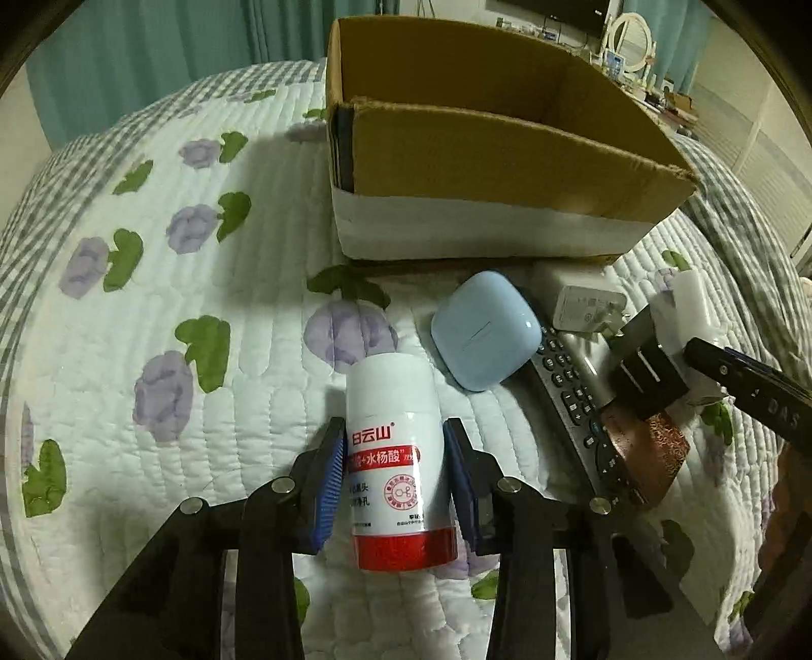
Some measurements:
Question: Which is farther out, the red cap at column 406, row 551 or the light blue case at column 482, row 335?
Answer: the light blue case

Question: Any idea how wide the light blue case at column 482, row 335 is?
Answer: 4.7 cm

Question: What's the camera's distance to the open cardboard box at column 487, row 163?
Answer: 9.6 cm

